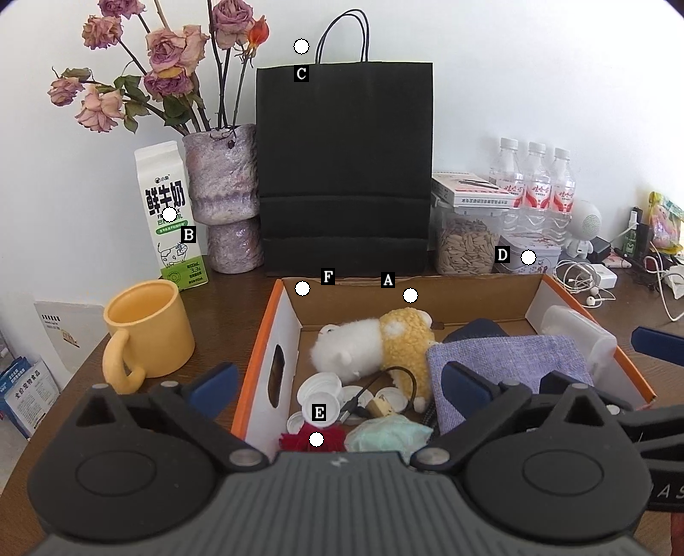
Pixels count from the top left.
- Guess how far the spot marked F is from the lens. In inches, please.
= 13.8
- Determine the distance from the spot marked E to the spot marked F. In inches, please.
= 7.1
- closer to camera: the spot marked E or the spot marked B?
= spot marked E
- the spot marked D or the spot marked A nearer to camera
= spot marked A
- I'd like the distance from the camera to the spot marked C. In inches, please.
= 16.9
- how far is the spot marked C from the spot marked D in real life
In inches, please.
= 20.3
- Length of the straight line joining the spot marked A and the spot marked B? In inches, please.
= 14.1
